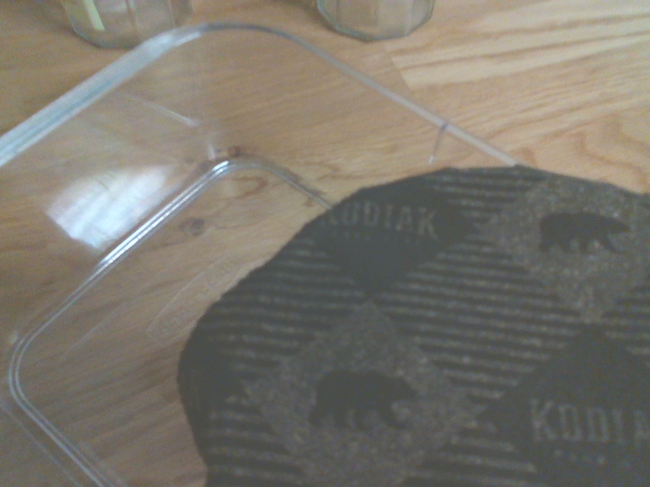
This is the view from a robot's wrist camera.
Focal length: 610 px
[request] Estimate the camera's range to the point at (x=212, y=294). In millimetres, please.
[reply] 263 millimeters
